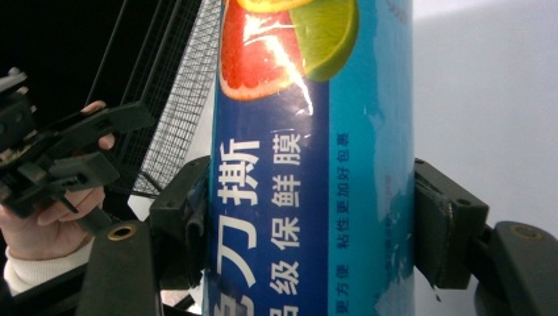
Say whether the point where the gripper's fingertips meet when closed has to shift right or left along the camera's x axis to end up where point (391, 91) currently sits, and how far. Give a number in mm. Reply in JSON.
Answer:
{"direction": "right", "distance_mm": 17}

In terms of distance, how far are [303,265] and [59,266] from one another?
1.093ft

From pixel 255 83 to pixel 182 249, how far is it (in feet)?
0.144

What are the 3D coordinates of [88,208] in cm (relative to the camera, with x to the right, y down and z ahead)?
(-17.7, 4.8, 26.5)

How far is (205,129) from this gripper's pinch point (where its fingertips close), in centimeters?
28.0

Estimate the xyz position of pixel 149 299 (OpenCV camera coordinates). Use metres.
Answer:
(-0.022, 0.024, 0.049)

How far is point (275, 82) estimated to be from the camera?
0.063 metres

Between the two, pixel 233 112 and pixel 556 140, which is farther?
pixel 556 140

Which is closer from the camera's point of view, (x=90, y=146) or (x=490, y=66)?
(x=490, y=66)

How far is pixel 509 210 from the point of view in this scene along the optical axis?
0.131 metres

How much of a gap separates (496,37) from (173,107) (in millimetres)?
433

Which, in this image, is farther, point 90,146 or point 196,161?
point 90,146

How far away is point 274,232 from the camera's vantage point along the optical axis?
0.202ft

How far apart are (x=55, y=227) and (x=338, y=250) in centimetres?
30.9

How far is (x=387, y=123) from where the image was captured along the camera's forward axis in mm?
64

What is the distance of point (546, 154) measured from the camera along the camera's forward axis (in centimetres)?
12.6

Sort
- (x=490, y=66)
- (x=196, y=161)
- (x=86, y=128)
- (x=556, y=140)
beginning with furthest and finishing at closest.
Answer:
(x=86, y=128) > (x=490, y=66) > (x=556, y=140) > (x=196, y=161)

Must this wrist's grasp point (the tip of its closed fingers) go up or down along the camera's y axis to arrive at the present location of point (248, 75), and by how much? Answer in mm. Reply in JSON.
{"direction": "up", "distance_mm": 25}

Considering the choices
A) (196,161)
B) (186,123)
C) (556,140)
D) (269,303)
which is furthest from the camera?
(186,123)

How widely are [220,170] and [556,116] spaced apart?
5.97 inches

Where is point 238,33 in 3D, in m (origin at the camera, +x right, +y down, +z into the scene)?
(-0.009, -0.029, 0.068)

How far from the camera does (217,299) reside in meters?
0.069

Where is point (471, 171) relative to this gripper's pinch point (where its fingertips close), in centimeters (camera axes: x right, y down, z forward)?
(9.0, 0.1, 3.3)

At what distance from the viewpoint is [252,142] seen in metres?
0.064

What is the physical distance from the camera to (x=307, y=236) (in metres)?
0.060

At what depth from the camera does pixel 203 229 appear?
0.076 meters

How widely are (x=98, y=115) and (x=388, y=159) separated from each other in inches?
10.82
